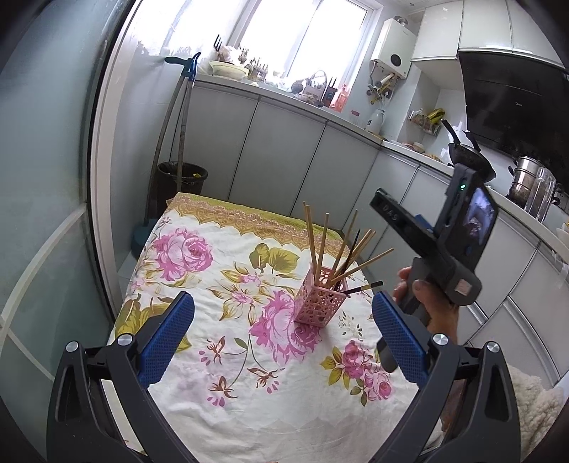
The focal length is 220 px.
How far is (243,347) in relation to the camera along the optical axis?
318 millimetres

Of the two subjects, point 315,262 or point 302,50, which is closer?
point 315,262

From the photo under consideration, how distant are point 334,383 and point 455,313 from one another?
247mm

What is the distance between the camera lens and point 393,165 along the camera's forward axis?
3.677 ft

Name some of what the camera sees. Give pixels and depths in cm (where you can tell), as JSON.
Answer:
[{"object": "flowered tablecloth", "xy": [221, 270], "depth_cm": 45.5}, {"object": "black bin", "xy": [186, 178]}, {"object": "mop", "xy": [182, 131], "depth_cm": 66.0}, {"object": "pink perforated holder", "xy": [318, 300], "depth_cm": 38.0}]

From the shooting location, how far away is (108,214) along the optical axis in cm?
34.1

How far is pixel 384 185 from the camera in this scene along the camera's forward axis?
1.174 metres

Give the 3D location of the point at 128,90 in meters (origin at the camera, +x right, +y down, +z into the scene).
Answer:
(-0.435, -0.396, 0.393)

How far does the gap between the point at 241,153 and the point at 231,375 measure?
43.28 inches

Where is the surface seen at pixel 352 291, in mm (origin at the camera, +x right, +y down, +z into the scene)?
(117, 102, 360)

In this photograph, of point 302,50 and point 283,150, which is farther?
point 302,50

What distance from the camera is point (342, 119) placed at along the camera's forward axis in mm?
1116

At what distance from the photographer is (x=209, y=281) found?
419 mm

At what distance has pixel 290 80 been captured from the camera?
4.915 ft

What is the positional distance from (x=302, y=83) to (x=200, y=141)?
40.03 inches

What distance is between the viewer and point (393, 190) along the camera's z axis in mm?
1099

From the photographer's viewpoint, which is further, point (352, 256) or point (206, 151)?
point (206, 151)

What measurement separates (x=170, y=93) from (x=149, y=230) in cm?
60.9
